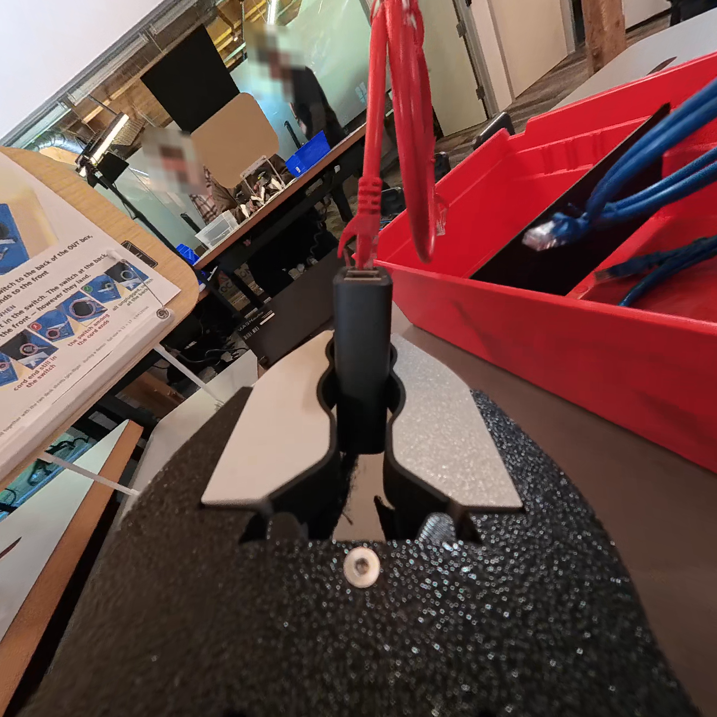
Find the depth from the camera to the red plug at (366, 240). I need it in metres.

Approx. 0.105 meters

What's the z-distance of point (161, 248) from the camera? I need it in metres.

Approx. 0.369 meters

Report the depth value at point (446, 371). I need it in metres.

Approx. 0.102 meters

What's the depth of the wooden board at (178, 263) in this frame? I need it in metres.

Approx. 0.376 meters

